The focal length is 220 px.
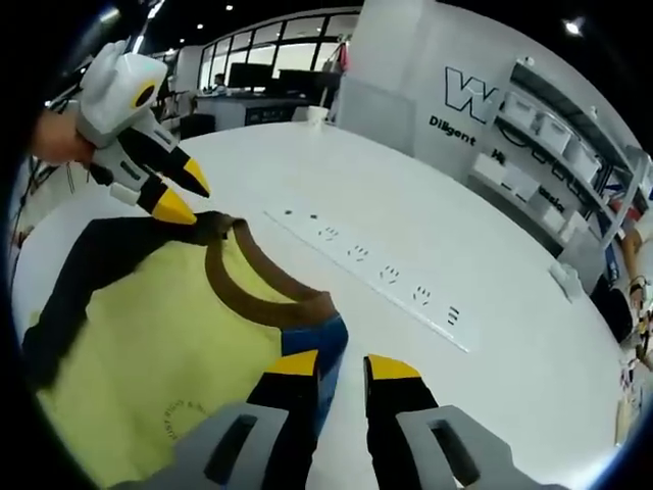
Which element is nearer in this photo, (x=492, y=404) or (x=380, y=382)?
(x=380, y=382)

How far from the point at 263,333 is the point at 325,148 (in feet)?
1.621

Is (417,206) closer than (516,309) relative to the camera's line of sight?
No

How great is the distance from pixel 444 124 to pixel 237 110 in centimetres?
202.9

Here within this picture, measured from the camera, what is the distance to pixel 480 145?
1.626 meters

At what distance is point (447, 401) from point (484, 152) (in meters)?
2.342

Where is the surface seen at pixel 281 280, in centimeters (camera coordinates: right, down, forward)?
(-5.0, 2.2, 18.2)

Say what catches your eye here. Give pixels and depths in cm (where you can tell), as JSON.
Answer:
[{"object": "strip", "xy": [389, 275], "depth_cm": 22.6}, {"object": "table", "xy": [490, 235], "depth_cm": 38.8}, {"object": "blue shoulder", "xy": [324, 337], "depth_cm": 14.7}, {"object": "garment", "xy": [152, 337]}]

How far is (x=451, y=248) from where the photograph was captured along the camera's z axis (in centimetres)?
30.0

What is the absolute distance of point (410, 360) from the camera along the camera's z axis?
15.8 centimetres

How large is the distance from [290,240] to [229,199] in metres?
0.116

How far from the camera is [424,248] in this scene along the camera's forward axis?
0.916 feet

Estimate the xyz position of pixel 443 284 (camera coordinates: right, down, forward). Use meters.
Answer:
(0.125, 0.034, 0.236)

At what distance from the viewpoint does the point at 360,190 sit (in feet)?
1.182

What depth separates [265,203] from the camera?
0.881 ft

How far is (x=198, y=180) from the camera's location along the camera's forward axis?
0.490 feet

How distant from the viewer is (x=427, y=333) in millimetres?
182

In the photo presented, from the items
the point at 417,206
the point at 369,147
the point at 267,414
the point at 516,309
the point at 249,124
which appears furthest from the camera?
the point at 249,124
